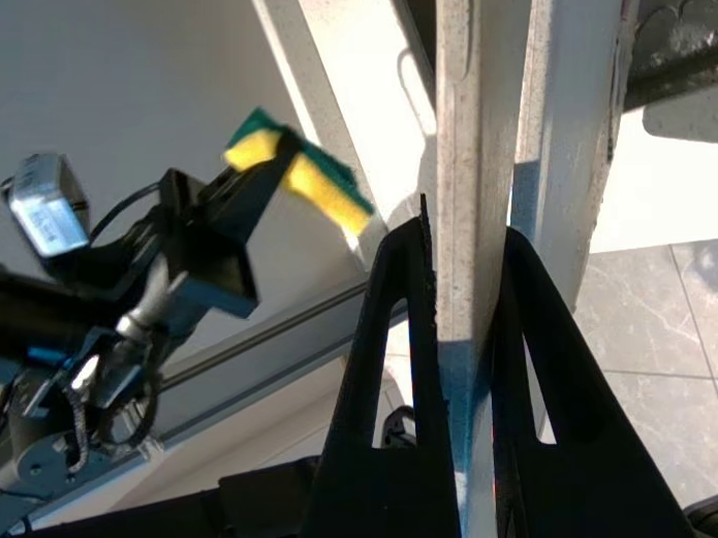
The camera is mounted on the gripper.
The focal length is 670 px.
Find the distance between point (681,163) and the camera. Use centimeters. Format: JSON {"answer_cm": 43.0}
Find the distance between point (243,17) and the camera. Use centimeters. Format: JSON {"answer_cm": 72.8}
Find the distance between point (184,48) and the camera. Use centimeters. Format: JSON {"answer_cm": 69.4}
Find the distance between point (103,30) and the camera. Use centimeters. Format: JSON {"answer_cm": 65.5}
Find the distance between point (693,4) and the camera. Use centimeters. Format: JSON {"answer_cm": 60.2}
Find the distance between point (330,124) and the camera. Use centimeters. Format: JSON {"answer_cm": 75.7}
